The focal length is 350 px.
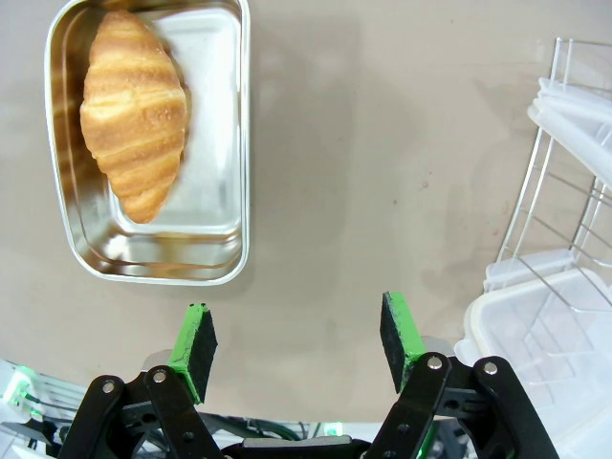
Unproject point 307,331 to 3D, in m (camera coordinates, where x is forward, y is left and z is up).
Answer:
(0.310, -0.001, -0.086)

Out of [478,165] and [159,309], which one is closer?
[478,165]

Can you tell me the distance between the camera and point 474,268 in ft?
0.936

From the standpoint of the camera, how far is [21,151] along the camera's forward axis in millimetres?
221

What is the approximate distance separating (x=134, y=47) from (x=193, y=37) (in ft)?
0.144

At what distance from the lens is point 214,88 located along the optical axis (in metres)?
0.214

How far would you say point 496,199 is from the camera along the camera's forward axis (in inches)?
10.08

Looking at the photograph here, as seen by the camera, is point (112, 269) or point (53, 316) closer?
point (112, 269)

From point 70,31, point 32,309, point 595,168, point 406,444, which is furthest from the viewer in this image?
point 32,309

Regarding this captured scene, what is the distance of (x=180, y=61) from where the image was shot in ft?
0.671

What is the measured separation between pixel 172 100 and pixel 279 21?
0.282ft

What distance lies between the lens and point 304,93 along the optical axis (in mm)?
218

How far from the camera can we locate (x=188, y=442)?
68mm

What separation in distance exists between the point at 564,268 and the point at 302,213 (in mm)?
266

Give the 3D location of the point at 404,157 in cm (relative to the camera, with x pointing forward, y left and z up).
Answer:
(24.0, -7.1, 5.7)

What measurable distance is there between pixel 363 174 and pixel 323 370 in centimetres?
20.2

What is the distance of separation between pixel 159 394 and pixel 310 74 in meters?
0.203

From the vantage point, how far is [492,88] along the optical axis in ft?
0.709

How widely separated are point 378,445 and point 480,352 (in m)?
0.181

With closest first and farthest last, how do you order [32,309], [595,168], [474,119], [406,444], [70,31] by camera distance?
1. [406,444]
2. [595,168]
3. [70,31]
4. [474,119]
5. [32,309]

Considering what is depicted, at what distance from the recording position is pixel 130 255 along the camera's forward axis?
250 millimetres

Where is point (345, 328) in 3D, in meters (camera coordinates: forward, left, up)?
(0.309, -0.036, -0.084)

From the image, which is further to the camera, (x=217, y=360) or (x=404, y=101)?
(x=217, y=360)
